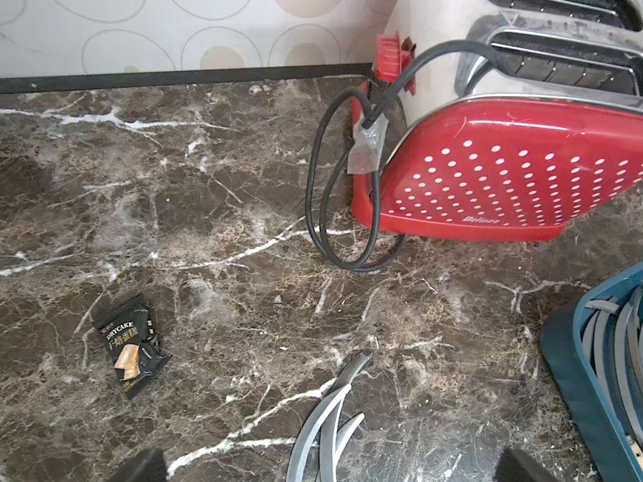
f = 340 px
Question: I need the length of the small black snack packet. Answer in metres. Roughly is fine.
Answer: Measured end to end, the small black snack packet is approximately 0.08 metres.

